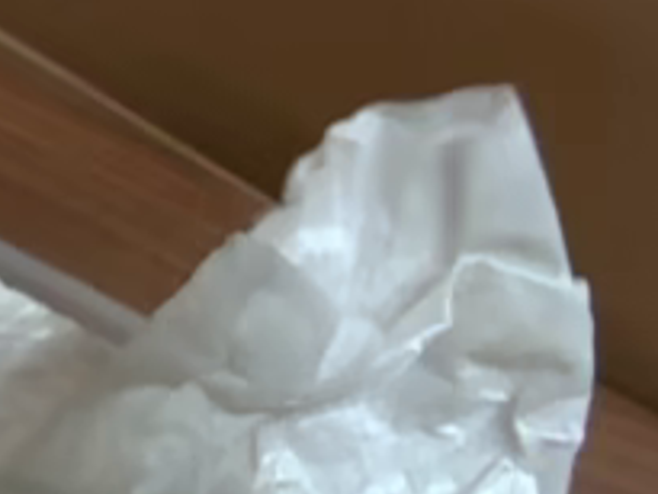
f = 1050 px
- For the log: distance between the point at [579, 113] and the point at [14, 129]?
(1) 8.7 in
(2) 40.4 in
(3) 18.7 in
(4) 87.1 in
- 1
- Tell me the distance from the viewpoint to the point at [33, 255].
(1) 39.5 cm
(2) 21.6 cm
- 1
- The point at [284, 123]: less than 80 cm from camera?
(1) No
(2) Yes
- 2
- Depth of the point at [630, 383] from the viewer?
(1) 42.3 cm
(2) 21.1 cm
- 1
